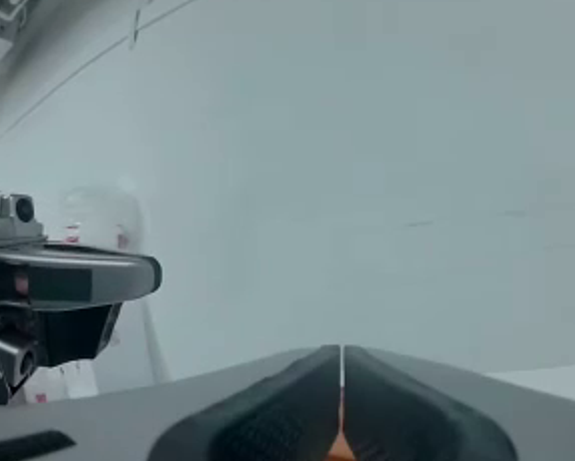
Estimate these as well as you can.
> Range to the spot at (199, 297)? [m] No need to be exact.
approximately 1.15 meters
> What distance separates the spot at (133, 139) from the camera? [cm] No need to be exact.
approximately 132 centimeters
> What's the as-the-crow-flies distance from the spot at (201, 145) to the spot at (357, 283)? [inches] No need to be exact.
approximately 30 inches
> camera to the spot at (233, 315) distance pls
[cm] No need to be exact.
approximately 108 centimeters
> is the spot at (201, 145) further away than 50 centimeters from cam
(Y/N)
Y
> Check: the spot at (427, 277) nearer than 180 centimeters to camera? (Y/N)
Y
